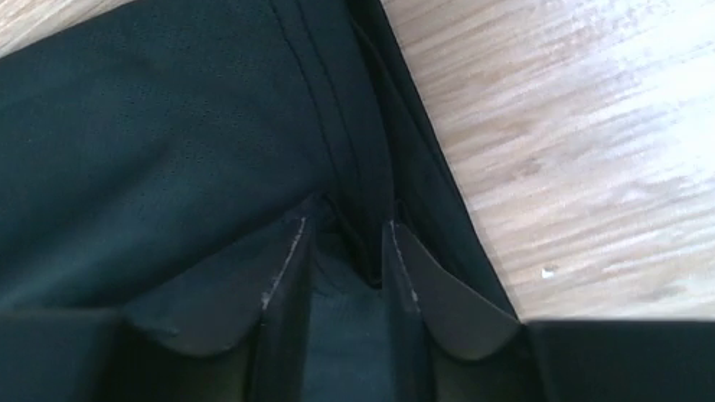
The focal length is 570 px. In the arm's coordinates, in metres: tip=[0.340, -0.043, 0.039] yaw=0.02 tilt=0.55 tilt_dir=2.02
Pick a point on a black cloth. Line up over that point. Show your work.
Black cloth: at (80, 170)
Where the gripper would land: (366, 193)
Offset right in the image: about -0.102 m
Offset up in the image: about -0.003 m
Image right, in the arm's axes = (cos(yaw), sin(yaw)) = (cos(0.02), sin(0.02)) = (1.000, 0.020)
Image up, in the arm's axes = (-sin(yaw), cos(yaw)) = (-0.020, 1.000)
Move = offset right * image right + offset up * image up = -0.102 * (1.000, 0.020) + (-0.003) * (-0.020, 1.000) = (-0.102, -0.005) m
Goal = tip + move = (0.340, -0.043) + (-0.102, -0.005) = (0.238, -0.048) m
Length of the move = sqrt((-0.102)^2 + (-0.005)^2) = 0.102 m
Lined up before moving (within 0.02 m)? 0.102 >= 0.02, so no
